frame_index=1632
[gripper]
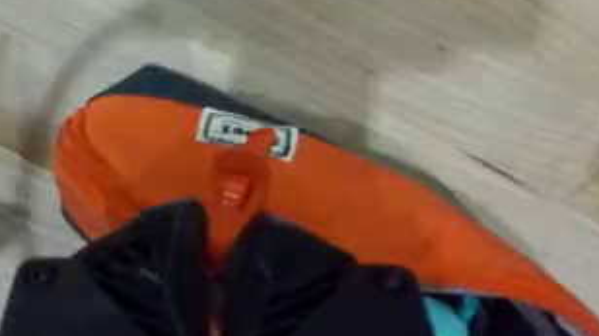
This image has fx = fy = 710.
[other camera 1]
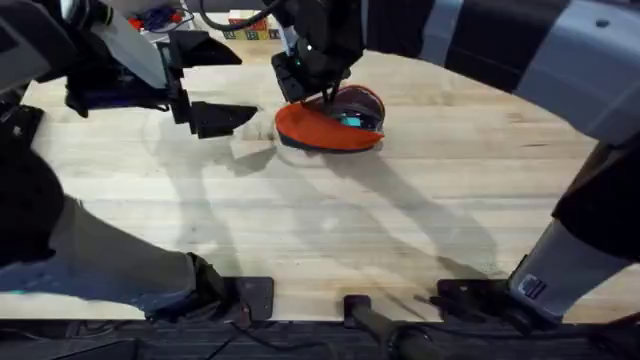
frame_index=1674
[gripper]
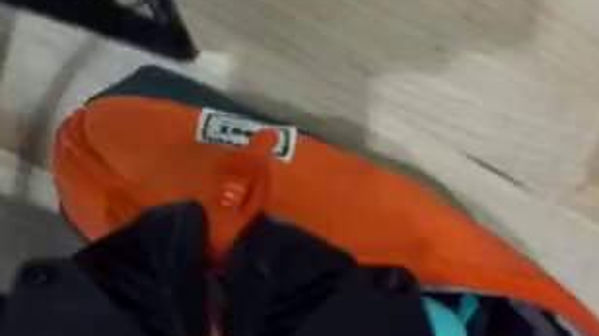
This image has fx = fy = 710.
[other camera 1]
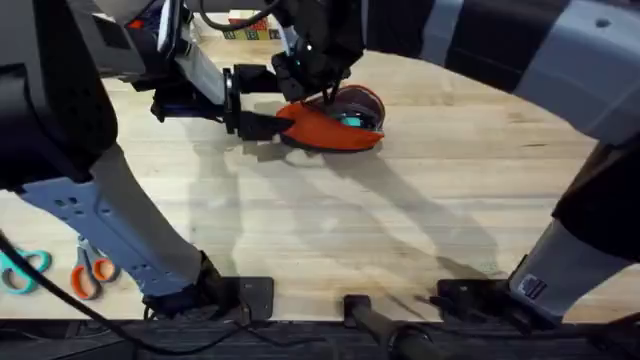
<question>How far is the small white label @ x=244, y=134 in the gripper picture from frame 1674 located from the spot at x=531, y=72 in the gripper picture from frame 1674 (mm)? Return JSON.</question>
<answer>{"value_mm": 146}</answer>
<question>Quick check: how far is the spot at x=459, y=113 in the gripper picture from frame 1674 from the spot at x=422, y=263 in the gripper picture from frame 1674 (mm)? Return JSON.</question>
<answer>{"value_mm": 117}</answer>
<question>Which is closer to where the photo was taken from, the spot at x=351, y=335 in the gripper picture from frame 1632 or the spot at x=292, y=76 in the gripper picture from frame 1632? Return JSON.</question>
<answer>{"value": "spot at x=351, y=335 in the gripper picture from frame 1632"}</answer>
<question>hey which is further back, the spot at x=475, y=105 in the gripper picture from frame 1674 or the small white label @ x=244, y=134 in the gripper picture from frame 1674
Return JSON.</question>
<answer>{"value": "spot at x=475, y=105 in the gripper picture from frame 1674"}</answer>
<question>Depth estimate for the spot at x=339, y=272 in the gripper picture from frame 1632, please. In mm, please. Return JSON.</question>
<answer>{"value_mm": 172}</answer>
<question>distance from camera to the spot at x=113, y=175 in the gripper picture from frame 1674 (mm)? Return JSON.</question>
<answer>{"value_mm": 215}</answer>
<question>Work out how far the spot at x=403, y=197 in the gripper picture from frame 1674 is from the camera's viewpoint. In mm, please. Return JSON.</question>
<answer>{"value_mm": 229}</answer>
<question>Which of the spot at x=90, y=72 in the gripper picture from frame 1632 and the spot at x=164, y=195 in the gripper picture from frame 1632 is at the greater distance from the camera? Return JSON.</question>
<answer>{"value": "spot at x=90, y=72 in the gripper picture from frame 1632"}</answer>
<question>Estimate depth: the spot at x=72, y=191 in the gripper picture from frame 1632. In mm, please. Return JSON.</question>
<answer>{"value_mm": 220}</answer>
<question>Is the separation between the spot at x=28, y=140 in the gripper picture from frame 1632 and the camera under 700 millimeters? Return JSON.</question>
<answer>{"value": true}</answer>
